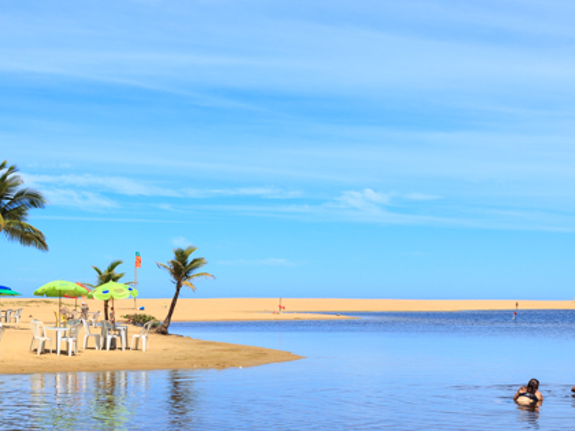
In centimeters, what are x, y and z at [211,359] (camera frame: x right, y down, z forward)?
(-301, 573, 3075)

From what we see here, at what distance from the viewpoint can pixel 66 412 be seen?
15.6 metres

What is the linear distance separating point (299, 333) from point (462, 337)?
44.7 ft

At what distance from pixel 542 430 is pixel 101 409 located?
8.84 meters

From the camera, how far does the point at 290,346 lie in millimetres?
43123

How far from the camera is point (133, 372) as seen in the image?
26.3m

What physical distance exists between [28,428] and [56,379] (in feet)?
34.5

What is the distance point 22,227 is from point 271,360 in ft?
63.2

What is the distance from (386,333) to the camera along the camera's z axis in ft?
196

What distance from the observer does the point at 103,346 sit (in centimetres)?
3240

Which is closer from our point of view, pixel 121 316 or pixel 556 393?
pixel 556 393

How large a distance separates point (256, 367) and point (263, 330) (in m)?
39.2

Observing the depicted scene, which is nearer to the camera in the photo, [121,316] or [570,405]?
[570,405]

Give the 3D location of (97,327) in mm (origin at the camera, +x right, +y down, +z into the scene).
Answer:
(-8617, 5132, 35372)

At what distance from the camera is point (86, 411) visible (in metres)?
15.9

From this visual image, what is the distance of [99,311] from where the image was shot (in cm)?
7367

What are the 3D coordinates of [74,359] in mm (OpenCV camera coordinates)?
(-7766, 5269, 28376)

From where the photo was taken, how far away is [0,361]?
2668 centimetres

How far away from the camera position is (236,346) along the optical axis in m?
36.5

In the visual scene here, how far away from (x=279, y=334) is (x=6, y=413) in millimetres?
45002
